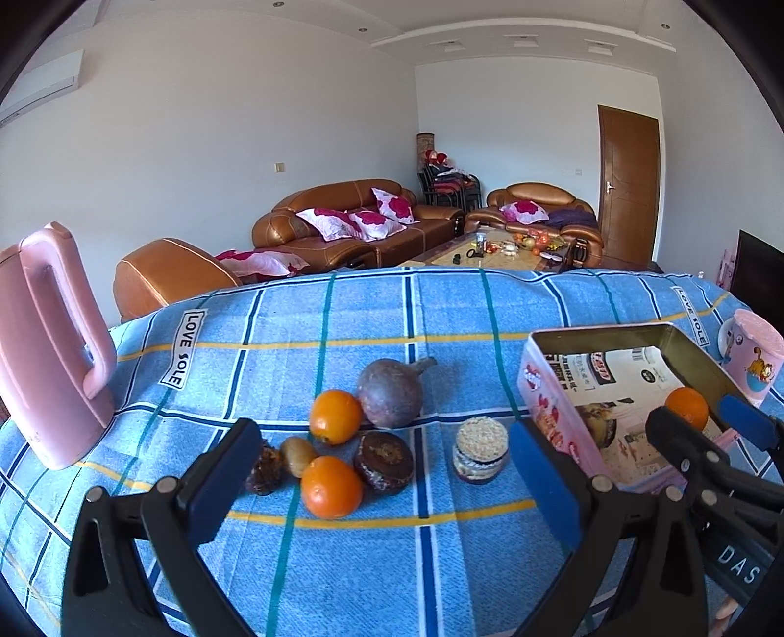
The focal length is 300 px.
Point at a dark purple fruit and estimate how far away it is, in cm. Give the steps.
Location: (390, 394)
Endpoints: (355, 394), (423, 391)
Size in pixels = √((423 − 355)² + (394 − 391)²) = 68 px
Physical size ≈ 4.4 cm
Depth = focal length × physical size / size in pixels = 300 × 4.4 / 68 = 19.4 cm
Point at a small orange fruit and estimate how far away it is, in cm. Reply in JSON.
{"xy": [330, 485], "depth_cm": 14.1}
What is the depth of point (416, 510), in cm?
14.9
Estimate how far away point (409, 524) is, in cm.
14.2
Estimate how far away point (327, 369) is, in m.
0.249
